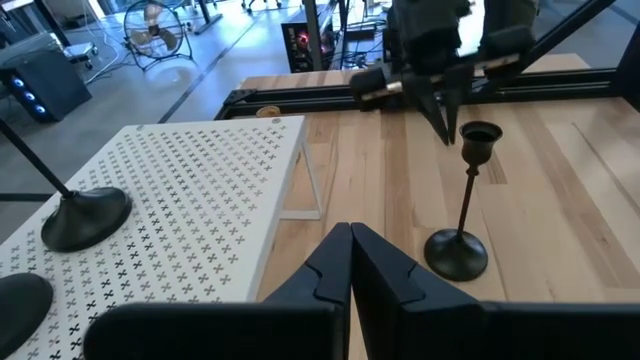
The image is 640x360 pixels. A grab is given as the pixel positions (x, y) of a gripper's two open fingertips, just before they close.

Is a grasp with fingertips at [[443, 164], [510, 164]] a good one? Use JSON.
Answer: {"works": true}

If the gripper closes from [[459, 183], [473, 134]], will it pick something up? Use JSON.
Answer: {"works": true}

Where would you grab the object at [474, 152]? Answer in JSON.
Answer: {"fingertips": [[442, 157], [508, 167]]}

